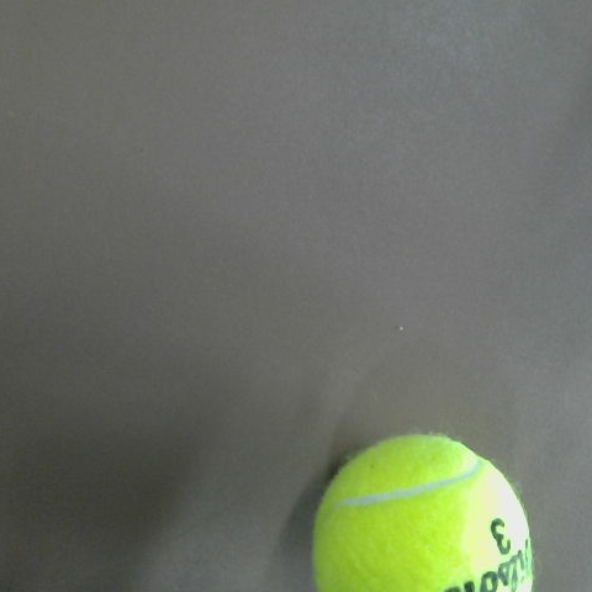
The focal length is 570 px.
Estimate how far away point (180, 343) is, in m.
0.200
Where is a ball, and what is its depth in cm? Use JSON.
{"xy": [418, 514], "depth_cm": 15.7}
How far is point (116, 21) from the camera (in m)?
0.192
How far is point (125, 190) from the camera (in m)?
0.195
